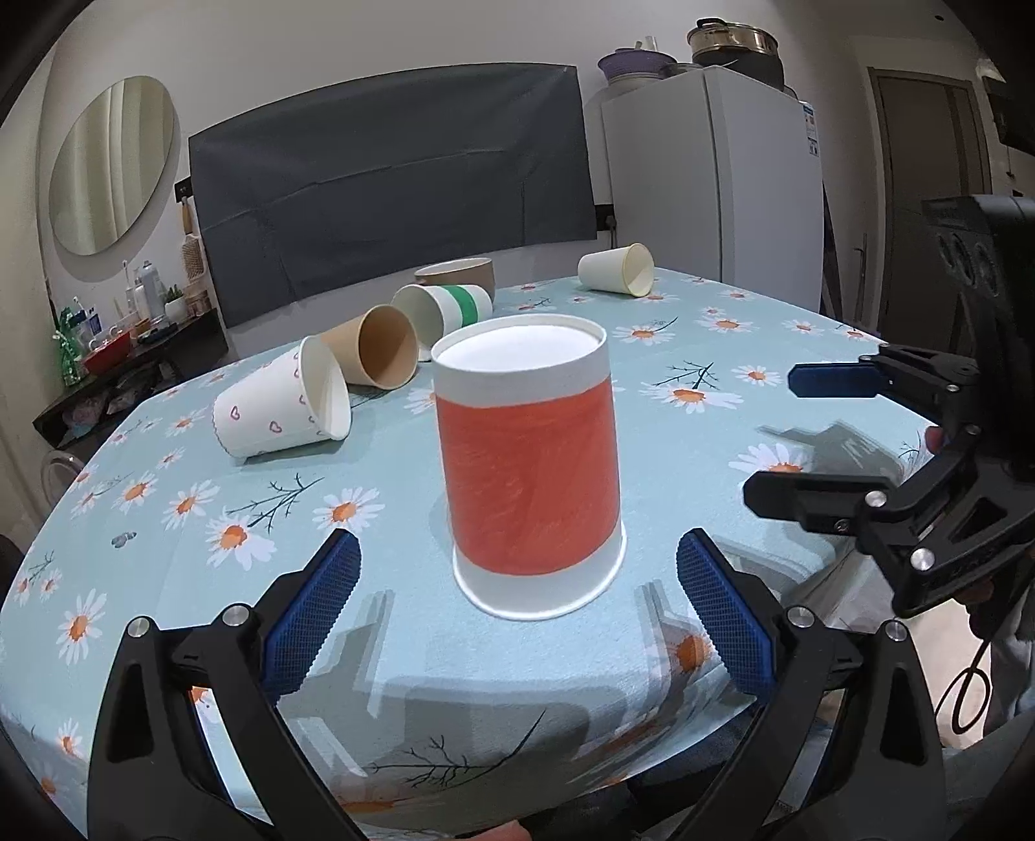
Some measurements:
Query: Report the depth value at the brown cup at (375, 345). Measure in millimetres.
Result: about 353 mm
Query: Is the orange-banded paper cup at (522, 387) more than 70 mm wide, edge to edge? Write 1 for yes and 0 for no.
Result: 0
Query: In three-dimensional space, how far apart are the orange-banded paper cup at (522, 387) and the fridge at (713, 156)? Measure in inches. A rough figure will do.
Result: about 38 in
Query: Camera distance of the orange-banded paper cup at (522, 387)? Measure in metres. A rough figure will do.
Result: about 0.10 m
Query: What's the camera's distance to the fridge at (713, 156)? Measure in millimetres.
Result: about 685 mm
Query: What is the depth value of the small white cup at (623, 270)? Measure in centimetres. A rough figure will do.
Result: about 47 cm
